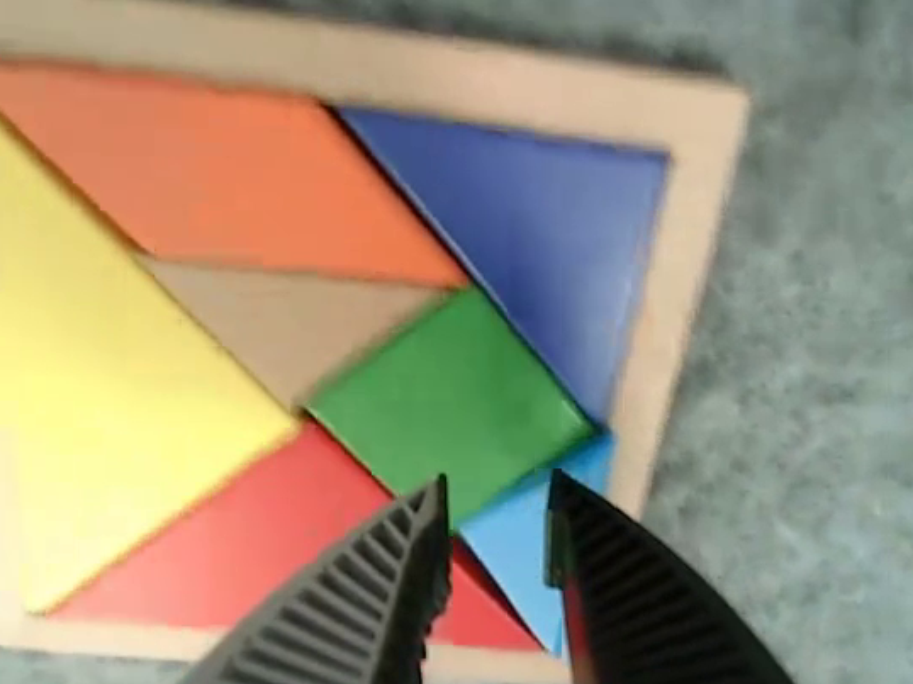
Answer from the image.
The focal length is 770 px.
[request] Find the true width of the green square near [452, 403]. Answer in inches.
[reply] around 1.3 inches
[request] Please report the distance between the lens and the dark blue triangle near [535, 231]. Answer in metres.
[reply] around 0.114 metres
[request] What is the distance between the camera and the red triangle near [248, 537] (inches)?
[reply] around 5.4 inches
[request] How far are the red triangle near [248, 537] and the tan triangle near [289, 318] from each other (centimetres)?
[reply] around 4.4 centimetres
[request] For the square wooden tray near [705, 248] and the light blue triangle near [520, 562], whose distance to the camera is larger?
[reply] the light blue triangle
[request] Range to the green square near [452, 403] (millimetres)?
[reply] around 125 millimetres
